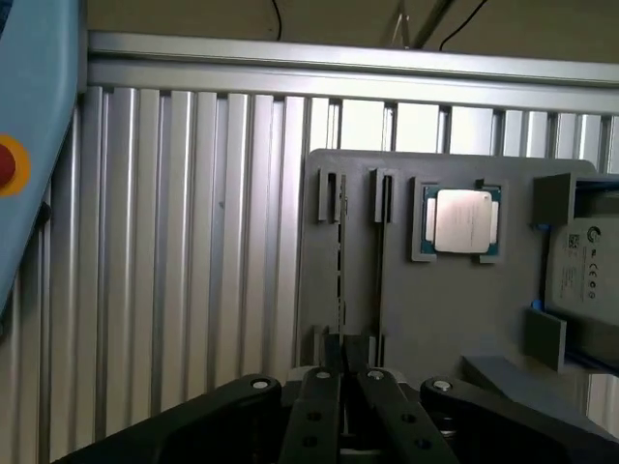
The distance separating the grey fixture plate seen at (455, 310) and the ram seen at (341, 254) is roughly 9.0cm.
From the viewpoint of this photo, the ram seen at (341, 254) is 26.6cm away.
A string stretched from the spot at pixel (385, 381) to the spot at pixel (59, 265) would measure 25.8cm.
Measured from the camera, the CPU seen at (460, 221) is 25.3cm away.
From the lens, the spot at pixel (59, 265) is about 26.8cm away.
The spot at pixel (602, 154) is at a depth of 27.8cm.
